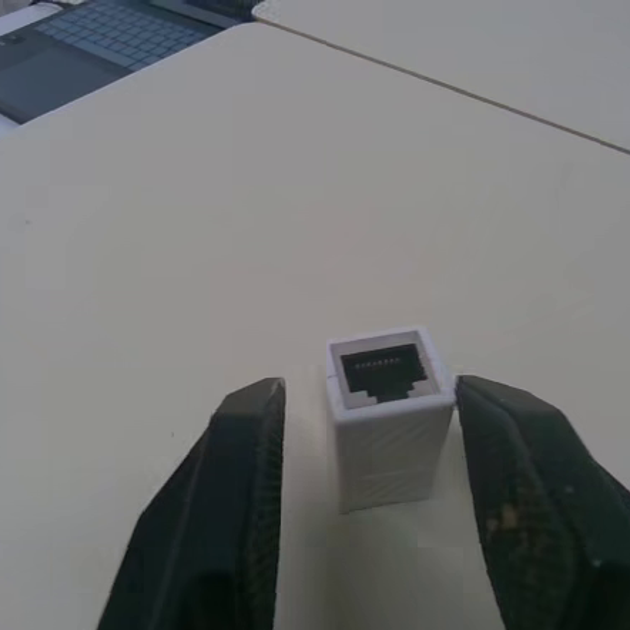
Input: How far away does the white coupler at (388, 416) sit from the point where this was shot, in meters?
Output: 0.095
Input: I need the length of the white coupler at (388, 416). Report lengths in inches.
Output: 1.4
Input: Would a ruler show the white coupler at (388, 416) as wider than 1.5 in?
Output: No
